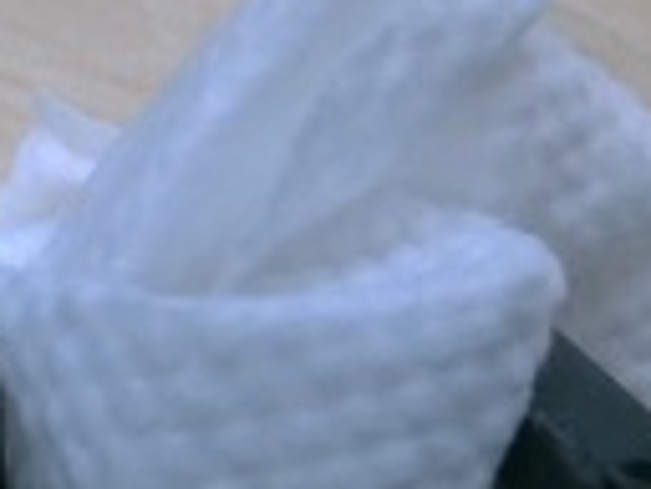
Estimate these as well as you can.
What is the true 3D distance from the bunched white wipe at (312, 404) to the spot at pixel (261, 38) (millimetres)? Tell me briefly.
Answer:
31 millimeters
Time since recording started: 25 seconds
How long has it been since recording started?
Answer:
It has been 25 seconds since recording started.
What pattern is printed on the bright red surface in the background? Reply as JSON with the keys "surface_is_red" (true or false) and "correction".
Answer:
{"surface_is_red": false, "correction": "The background surface is not bright red; it is a pale tan, wood-like colour."}
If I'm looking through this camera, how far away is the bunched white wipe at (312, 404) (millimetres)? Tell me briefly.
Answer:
I'd say 75 millimeters.
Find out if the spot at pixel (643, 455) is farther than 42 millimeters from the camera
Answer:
yes
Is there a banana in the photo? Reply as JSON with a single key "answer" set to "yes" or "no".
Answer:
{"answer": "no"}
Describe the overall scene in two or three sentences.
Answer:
A crumpled, textured white cloth or wipe fills most of the view, with folds standing up from it. Behind it is a pale, wood-toned surface, and dark parts show near the bottom corners. The picture is rather blurry.
